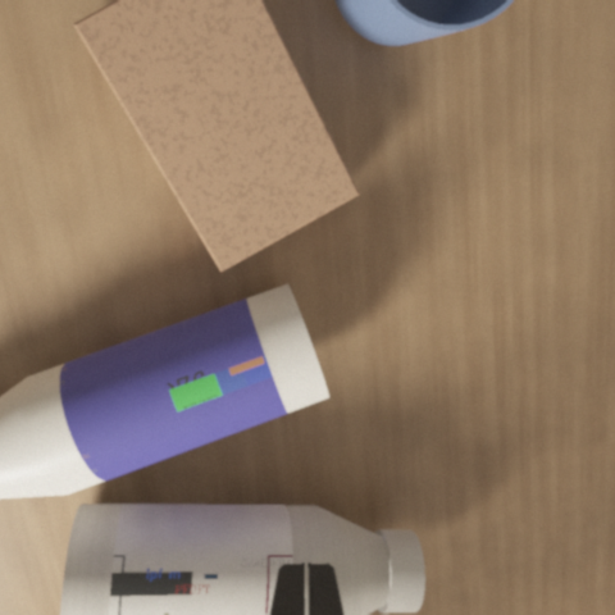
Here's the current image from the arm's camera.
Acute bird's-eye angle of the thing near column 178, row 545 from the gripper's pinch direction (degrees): 6
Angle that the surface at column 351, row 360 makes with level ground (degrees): 0
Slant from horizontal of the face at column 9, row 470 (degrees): 17
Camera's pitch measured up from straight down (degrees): 18
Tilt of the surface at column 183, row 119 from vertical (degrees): 90
